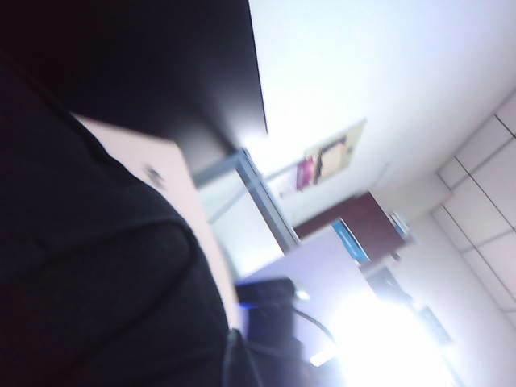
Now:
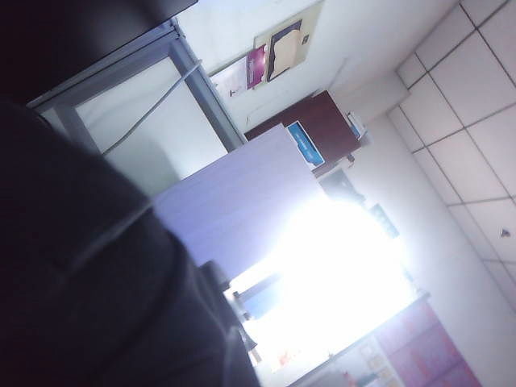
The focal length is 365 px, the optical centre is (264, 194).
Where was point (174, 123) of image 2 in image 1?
[237, 225]
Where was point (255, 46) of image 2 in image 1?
[305, 157]
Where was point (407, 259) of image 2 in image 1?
[464, 370]
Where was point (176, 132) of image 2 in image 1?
[239, 233]
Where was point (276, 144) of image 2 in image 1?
[328, 248]
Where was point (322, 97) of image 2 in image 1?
[365, 198]
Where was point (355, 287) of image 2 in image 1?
out of view
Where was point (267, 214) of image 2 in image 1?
[319, 313]
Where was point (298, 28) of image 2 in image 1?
[343, 142]
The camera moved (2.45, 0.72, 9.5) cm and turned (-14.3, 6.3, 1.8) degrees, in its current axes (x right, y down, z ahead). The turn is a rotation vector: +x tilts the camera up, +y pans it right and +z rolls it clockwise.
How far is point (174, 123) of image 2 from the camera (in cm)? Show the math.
Match in image 1: (237, 225)
Lens distortion: small
With the camera's turn undone = (237, 225) rotated by (14.3, -6.3, -1.8) degrees = (195, 134)
Parallax in x = 195 - 174 = 21 px
Pixels from centre = 195 - 264 = -69 px
Depth = (focal length * move right - pixels from centre * move ahead) / parallax = (365 * 2.45 - (-69) * 9.5) / 21 = (894.25 - (-655.5)) / 21 = 1549.75 / 21 = 73.8 cm
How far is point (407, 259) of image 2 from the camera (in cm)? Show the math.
Match in image 1: (464, 370)
Lens distortion: small
With the camera's turn undone = (464, 370) rotated by (14.3, -6.3, -1.8) degrees = (405, 257)
Parallax in x = 405 - 407 = -2 px, too small to triangulate
Estimated depth: about 289.9 cm
